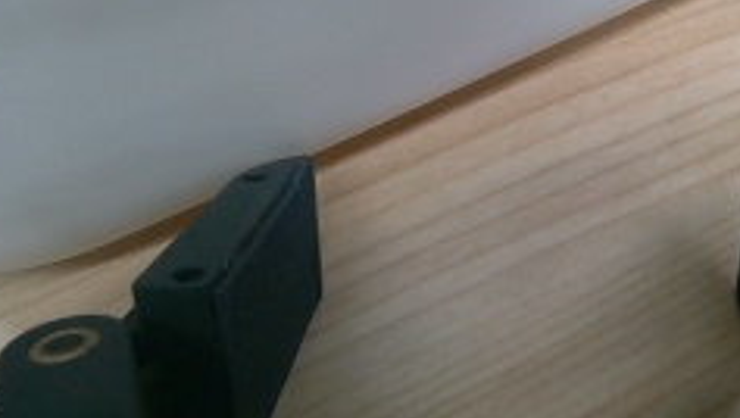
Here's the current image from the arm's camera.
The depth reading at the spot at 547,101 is 0.121 m.
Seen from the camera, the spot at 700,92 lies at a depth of 0.118 m.
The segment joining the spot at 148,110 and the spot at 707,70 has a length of 0.098 m.
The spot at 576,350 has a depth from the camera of 0.101 m.
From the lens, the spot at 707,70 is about 0.120 m away.
